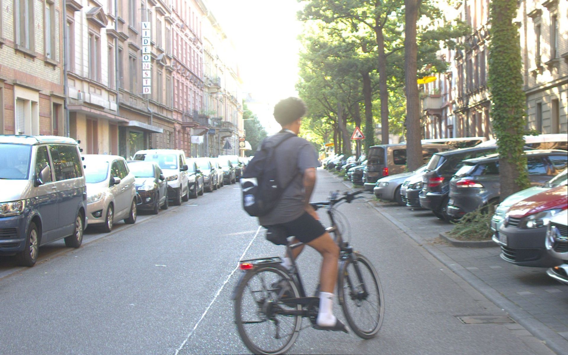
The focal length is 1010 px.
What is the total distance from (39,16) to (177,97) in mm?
35680

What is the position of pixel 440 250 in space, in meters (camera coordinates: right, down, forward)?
(2.50, 1.20, 16.03)

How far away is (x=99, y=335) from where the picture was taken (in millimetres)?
8942

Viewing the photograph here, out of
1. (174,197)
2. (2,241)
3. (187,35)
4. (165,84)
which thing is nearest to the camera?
(2,241)

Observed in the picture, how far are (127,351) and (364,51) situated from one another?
4357 centimetres

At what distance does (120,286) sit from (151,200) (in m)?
15.3

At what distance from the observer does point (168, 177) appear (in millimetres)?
28665

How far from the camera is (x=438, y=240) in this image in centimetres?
1741

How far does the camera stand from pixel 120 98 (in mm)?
49246

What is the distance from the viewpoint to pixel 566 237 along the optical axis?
9543 millimetres

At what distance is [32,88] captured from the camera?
1339 inches

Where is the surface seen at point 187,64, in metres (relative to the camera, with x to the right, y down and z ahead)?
(-7.05, -8.17, 75.76)

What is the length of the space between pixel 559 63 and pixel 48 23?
21.1m

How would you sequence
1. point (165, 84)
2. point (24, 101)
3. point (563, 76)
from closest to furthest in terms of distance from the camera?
point (24, 101)
point (563, 76)
point (165, 84)

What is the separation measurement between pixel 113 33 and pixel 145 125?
764 centimetres

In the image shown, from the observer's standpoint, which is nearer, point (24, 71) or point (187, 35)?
point (24, 71)

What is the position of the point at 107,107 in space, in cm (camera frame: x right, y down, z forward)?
(-749, -281, 4338)

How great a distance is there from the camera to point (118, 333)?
8.91m

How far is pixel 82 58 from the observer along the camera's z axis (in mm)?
41850

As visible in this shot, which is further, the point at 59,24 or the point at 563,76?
the point at 563,76

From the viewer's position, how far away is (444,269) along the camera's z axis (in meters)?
13.5

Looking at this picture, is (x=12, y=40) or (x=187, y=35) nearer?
(x=12, y=40)

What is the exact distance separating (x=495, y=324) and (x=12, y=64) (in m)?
25.5
